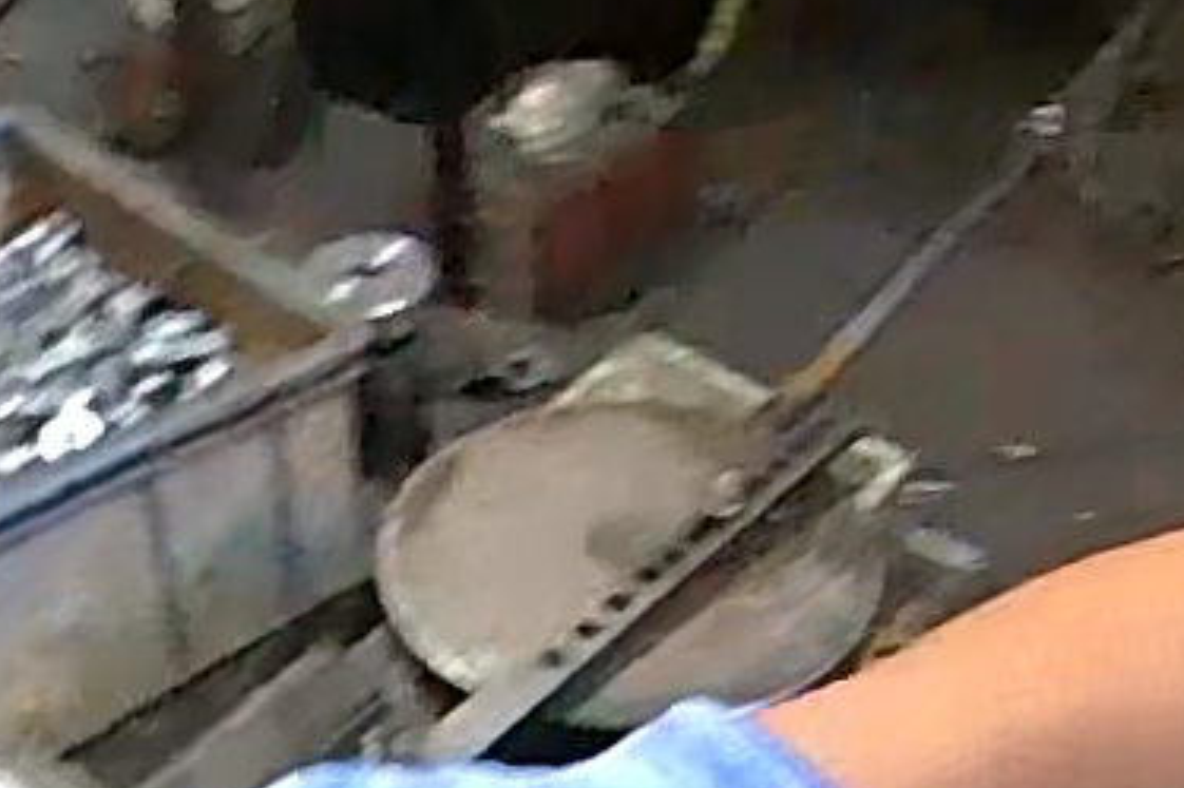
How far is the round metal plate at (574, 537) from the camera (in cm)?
68.9
